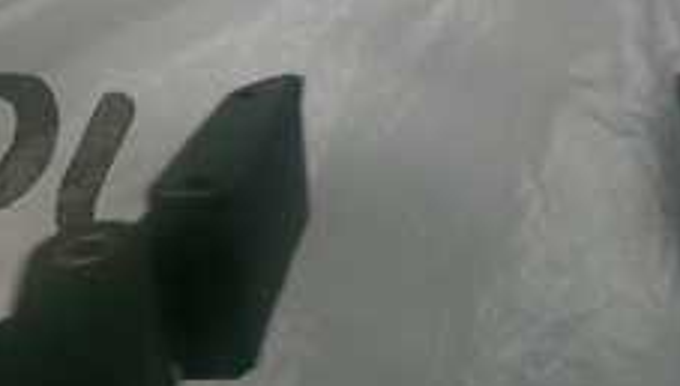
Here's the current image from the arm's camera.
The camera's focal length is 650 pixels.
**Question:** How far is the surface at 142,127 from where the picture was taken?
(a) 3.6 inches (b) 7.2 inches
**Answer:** b

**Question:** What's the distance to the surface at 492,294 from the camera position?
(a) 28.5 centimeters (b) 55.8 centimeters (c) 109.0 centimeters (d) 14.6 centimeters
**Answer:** d

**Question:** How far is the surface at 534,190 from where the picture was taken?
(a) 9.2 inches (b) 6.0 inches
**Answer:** b

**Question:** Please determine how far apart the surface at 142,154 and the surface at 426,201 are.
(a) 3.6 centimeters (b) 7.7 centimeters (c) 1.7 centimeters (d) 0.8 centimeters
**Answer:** b

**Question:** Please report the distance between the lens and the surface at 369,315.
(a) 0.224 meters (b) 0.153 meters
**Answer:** b

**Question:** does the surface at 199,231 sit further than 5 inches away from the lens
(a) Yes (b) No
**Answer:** b

